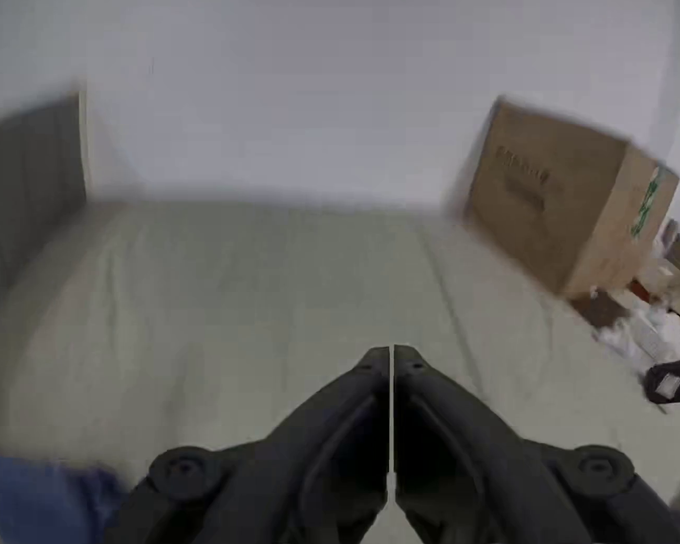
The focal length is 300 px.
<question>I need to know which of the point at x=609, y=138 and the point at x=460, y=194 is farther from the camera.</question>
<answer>the point at x=460, y=194</answer>
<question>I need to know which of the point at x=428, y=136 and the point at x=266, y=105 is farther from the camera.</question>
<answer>the point at x=428, y=136</answer>
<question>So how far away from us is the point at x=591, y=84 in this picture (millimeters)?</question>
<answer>approximately 816 millimetres</answer>
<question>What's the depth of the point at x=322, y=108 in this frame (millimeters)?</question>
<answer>approximately 861 millimetres</answer>
